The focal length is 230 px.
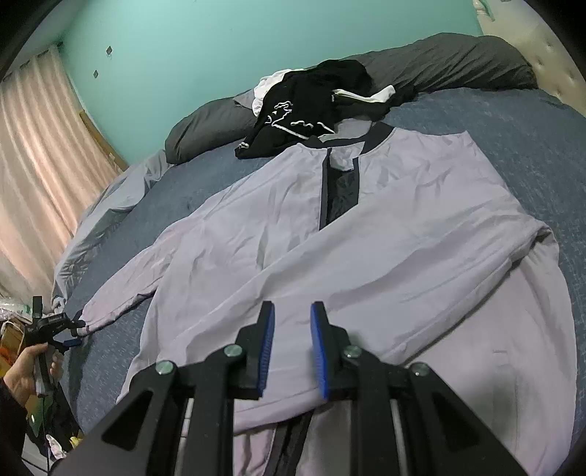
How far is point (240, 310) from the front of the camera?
0.723 feet

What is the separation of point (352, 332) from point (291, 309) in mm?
60

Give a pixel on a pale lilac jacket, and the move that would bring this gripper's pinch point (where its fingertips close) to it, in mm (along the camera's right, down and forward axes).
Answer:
[385, 234], offset (90, -53, 79)

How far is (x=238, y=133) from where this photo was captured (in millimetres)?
834

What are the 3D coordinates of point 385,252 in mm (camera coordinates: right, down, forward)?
(82, 1, 189)

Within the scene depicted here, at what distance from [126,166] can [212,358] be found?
7.281ft

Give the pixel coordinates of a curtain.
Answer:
[37,164]

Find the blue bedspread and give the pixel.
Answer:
[530,139]

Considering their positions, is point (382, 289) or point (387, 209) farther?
point (387, 209)

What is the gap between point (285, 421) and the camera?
133 millimetres

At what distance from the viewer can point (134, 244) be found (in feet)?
1.84

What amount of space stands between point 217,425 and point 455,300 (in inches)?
6.24

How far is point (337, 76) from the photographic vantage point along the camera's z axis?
1.760 ft

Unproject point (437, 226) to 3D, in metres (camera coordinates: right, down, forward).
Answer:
(0.137, -0.024, 0.182)

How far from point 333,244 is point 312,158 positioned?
18.2 centimetres

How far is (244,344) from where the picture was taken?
0.283ft

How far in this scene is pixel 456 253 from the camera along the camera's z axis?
0.15 metres

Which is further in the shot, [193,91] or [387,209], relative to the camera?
[193,91]

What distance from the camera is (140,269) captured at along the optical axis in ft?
1.24

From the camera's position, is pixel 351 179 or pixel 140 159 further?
pixel 140 159
